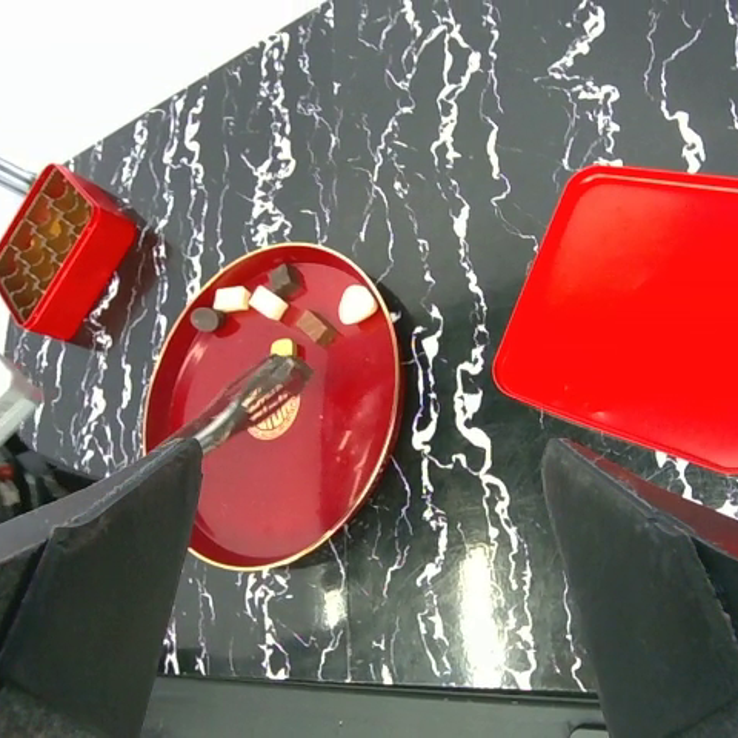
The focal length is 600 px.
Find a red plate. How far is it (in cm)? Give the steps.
Pixel: (669, 314)
Edges: (622, 437), (722, 177)
Size in the image = sqrt((722 - 622)^2 + (437 - 177)^2) = 279 px
True size ≈ 18.7 cm
Distance = focal length * true size / size in the image = 600 * 18.7 / 279 = 40.2 cm
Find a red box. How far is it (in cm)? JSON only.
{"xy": [65, 245], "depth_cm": 76.9}
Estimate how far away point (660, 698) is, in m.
0.090
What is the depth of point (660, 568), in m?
0.089
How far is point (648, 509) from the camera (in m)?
0.096
